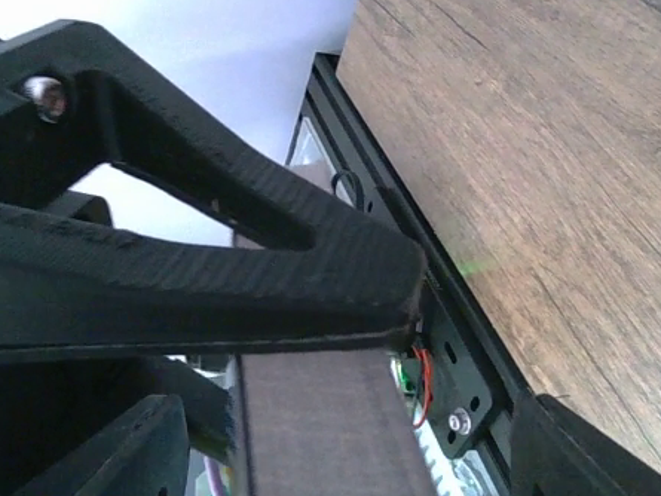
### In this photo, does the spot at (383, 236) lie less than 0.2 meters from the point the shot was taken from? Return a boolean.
True

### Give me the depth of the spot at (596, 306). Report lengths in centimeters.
I'd say 26.9 centimeters.

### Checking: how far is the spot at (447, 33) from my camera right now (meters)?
It's 0.374 meters away.

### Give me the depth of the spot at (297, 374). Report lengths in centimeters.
It's 7.1 centimeters away.

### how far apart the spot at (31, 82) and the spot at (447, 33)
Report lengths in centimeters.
Close to 33.4 centimeters.

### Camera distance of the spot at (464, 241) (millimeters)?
Close to 364 millimeters.

